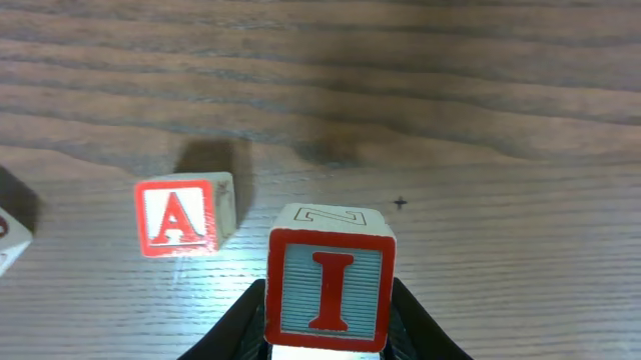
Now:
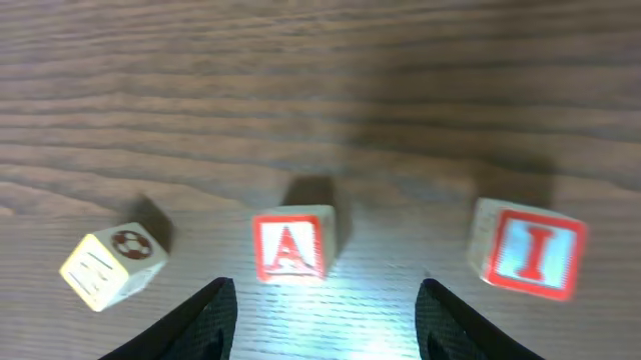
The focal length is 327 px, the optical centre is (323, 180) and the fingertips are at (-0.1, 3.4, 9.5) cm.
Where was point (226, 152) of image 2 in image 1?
[106, 112]
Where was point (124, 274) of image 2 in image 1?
out of view
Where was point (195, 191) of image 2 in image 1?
[66, 158]
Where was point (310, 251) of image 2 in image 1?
[201, 219]
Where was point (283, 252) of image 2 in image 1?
[170, 222]
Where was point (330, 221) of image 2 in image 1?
[226, 188]
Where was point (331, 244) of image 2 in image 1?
[228, 213]
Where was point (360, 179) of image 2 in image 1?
[263, 144]
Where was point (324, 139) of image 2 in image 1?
[223, 100]
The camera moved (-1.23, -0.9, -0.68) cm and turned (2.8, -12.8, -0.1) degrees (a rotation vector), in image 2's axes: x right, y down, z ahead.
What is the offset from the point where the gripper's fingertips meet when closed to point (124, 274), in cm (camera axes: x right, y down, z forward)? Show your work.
Match in image 1: out of view, so can't triangulate
Estimated depth ≈ 15.8 cm
Right of the camera = (x - centre x) · depth / focal length = (124 - 323) · 15.8 / 327 = -9.6 cm
Down from the camera = (y - centre y) · depth / focal length = (274 - 180) · 15.8 / 327 = 4.5 cm
From the fingertips = (right, down, depth) - fingertips = (-9.6, 4.5, 15.8) - (-0.1, 3.4, 9.5) = (-9.5, 1.1, 6.3) cm
Is that point where the fingertips would close? no
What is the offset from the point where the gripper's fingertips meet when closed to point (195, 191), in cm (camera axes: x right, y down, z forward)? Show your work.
Match in image 1: (66, 158)
Lens distortion: small
Corrected for the turn = (66, 158) rotated by (-2.8, 12.8, 0.1) degrees = (168, 176)
Disparity in x = 168 - 195 = -27 px
Pixels from centre = 168 - 323 = -155 px
Depth = (focal length · move right - pixels from centre · move ahead) / disparity = (327 · (-1.23) - (-155) · (-0.68)) / (-27) = (-402.21 - 105.4) / (-27) = -507.61 / (-27) = 18.8 cm
Right of the camera = (x - centre x) · depth / focal length = (195 - 323) · 18.8 / 327 = -7.4 cm
Down from the camera = (y - centre y) · depth / focal length = (191 - 180) · 18.8 / 327 = 0.6 cm
From the fingertips = (right, down, depth) - fingertips = (-7.4, 0.6, 18.8) - (-0.1, 3.4, 9.5) = (-7.3, -2.8, 9.3) cm
Is that point where the fingertips would close? no
